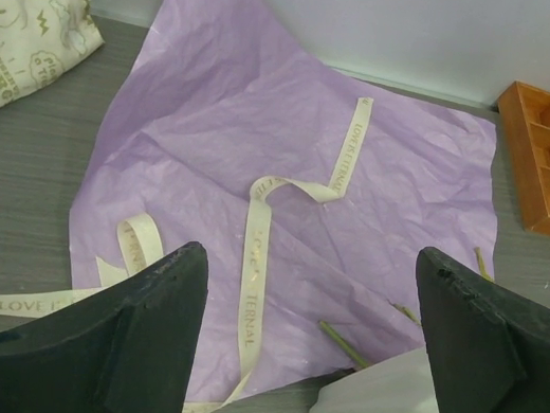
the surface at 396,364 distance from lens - 32.1 cm
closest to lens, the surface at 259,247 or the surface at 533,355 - the surface at 533,355
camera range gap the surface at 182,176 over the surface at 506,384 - 41.1 cm
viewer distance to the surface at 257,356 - 43.7 cm
